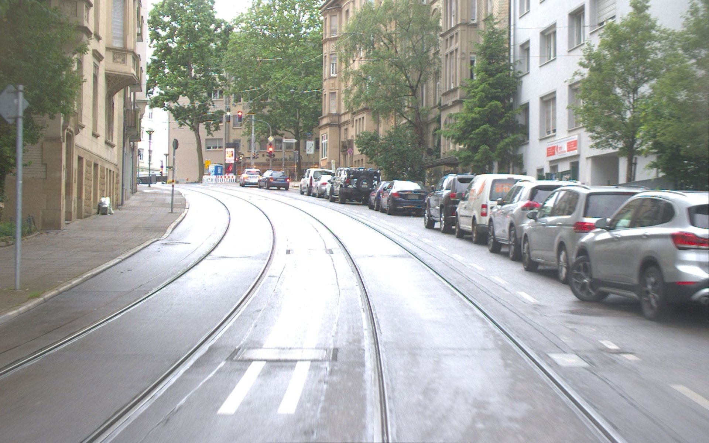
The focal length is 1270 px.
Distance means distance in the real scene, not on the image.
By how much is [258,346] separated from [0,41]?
57.0ft

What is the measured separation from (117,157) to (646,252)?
35.9m

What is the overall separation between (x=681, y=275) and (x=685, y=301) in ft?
0.99

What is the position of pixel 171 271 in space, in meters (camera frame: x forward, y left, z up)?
(22.49, 3.20, -0.97)

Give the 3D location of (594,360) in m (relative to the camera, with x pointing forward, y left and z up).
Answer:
(11.60, -2.22, -1.31)

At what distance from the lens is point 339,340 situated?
12786mm

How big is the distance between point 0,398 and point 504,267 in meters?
15.7

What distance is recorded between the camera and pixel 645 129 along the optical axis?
3455cm

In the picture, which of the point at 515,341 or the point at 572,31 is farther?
the point at 572,31

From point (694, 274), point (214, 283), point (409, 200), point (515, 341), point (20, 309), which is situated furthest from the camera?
point (409, 200)

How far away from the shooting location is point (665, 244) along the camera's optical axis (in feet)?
50.1

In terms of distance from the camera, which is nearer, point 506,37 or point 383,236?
point 383,236

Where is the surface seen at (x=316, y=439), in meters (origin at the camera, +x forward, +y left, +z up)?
(7.84, 0.22, -1.37)

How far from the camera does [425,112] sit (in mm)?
73936

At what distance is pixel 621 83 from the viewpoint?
35174 mm

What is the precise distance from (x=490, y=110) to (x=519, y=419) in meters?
51.4

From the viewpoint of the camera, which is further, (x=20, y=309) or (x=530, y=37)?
(x=530, y=37)

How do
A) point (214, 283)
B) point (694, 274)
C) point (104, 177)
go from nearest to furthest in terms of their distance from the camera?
point (694, 274)
point (214, 283)
point (104, 177)

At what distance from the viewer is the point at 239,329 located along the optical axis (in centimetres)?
1409

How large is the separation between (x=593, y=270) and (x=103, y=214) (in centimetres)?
2902

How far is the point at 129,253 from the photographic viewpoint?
2703 cm

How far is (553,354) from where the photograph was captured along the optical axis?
11916mm

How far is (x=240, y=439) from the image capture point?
25.6 ft
